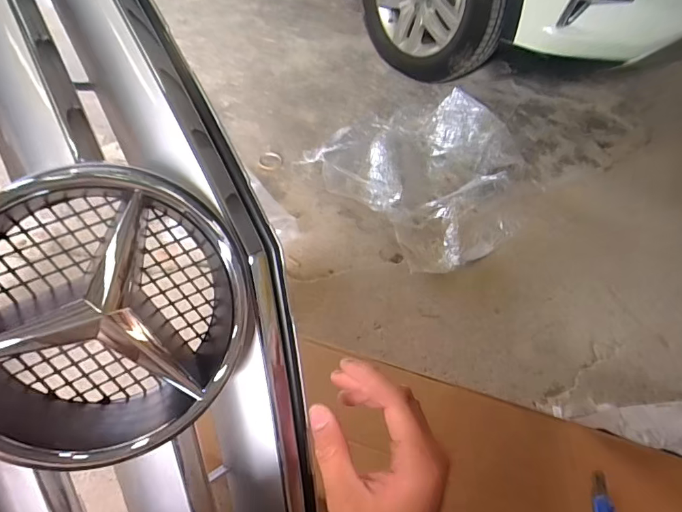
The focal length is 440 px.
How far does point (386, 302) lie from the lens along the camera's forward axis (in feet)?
3.71

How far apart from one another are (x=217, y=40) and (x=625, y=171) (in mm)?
1835

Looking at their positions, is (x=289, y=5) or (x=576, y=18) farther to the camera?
(x=289, y=5)

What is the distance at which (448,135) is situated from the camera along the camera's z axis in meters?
1.56

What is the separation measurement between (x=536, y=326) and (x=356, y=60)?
150.4cm

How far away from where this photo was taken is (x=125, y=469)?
34.8 cm

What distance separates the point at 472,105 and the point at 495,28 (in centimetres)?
33.3

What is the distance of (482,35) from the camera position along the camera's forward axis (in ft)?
5.31

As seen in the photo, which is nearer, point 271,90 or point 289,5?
point 271,90

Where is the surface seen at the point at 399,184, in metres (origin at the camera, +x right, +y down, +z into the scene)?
(0.184, -0.224, 1.386)

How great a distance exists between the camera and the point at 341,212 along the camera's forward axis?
54.29 inches

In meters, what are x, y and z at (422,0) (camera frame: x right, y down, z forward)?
(0.326, -1.025, 1.763)

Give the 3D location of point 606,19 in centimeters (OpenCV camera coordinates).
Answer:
(85.7, -76.5, 142.2)

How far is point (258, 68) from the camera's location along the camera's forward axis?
1933mm

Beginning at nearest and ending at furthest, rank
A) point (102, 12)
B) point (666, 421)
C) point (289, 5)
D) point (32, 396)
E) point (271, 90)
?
1. point (32, 396)
2. point (102, 12)
3. point (666, 421)
4. point (271, 90)
5. point (289, 5)

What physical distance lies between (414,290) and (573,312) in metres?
0.42

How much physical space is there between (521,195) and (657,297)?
1.601ft

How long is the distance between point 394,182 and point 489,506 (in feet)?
3.07

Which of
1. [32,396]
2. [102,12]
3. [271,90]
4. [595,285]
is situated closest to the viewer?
[32,396]

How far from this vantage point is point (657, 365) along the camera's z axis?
1013mm

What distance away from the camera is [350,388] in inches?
12.95

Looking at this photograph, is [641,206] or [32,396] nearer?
[32,396]

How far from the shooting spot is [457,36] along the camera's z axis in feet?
5.62
